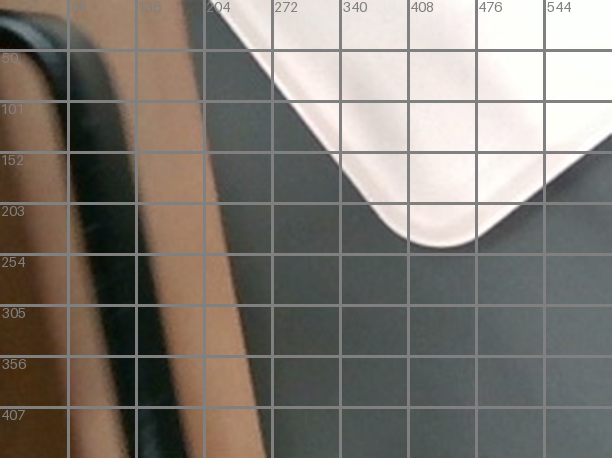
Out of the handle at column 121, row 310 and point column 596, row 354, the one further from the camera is point column 596, row 354.
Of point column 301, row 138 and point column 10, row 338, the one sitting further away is point column 301, row 138.
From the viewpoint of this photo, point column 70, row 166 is 16.2 cm away.
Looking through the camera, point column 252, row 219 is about 44.4 cm away.
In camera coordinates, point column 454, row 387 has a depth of 41.8 cm.
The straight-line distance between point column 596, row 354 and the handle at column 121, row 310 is 28.1 cm.
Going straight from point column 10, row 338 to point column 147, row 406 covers 3.2 cm.
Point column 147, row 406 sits 16.3 cm from the camera.
